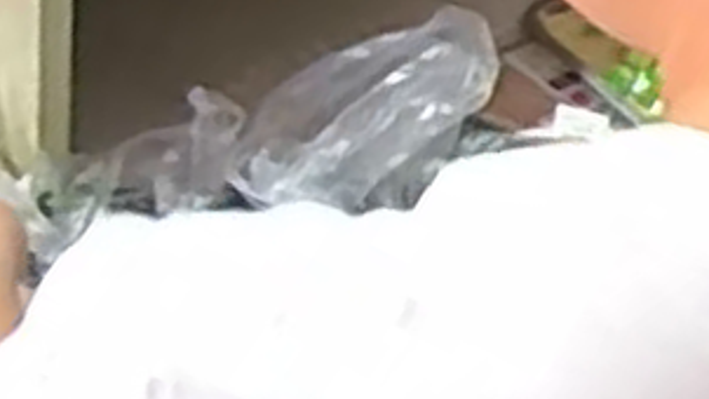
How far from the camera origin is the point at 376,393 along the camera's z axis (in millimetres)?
295

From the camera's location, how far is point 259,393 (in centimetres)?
30.7

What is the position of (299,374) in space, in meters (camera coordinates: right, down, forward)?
(-0.011, 0.033, 0.304)

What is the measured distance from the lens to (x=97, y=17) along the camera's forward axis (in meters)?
0.948

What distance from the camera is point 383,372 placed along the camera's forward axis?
29.6 cm

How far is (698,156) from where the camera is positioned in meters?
0.303

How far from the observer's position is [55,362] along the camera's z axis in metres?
0.337

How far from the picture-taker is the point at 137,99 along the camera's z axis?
3.303 ft

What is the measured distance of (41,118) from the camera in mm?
975

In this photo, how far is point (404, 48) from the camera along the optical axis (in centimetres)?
96.6
